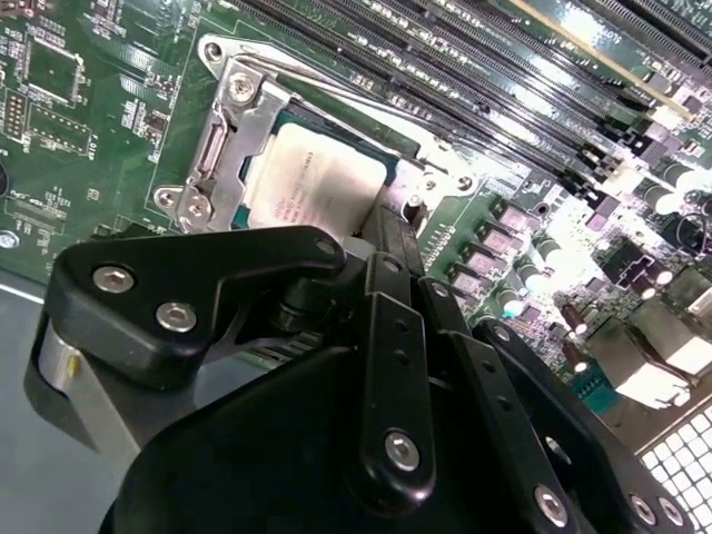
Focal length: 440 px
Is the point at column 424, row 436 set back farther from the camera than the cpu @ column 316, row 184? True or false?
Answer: False
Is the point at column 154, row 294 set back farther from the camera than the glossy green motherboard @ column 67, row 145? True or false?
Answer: False
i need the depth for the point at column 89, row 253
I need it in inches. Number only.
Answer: 3.0
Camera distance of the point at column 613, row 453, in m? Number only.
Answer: 0.092
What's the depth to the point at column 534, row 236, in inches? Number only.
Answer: 6.8
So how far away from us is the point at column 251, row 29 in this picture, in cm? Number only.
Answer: 13.5
